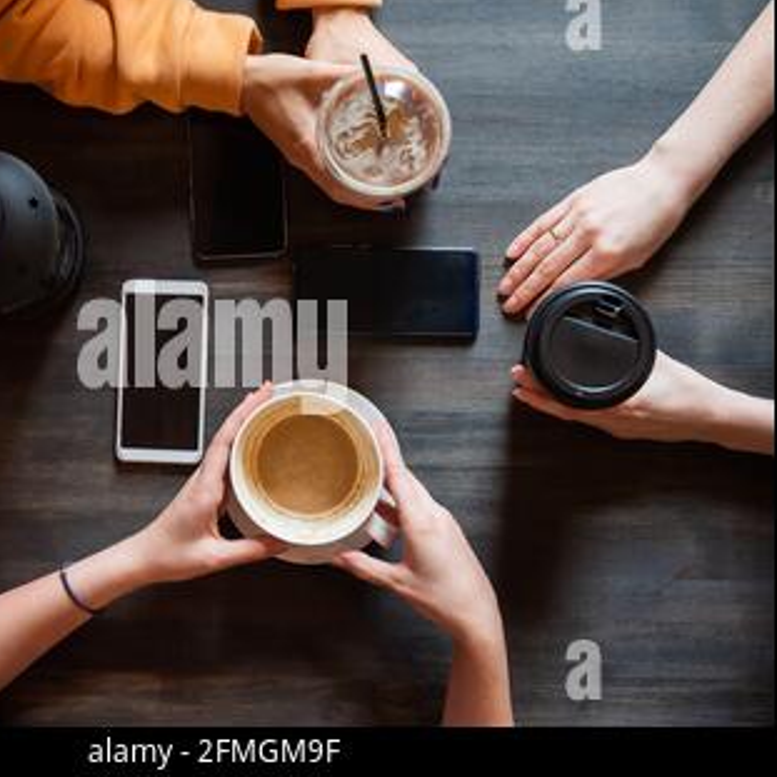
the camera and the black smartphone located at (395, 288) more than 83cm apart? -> Yes
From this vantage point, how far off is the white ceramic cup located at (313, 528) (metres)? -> Depth: 1.27m.
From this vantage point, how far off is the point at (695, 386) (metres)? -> Roughly 1.31m from the viewpoint.
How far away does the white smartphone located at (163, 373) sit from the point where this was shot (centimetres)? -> 136cm or so.
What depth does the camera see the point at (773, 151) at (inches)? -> Around 51in.
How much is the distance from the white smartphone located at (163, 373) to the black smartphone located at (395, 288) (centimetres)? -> It comes to 19cm.
